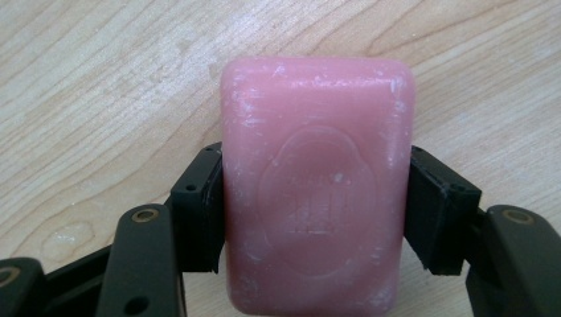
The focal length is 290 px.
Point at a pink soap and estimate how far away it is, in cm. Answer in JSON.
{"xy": [318, 111], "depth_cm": 6.6}
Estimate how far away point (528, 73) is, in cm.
9.8
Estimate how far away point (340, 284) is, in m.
0.076
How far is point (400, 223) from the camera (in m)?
0.076
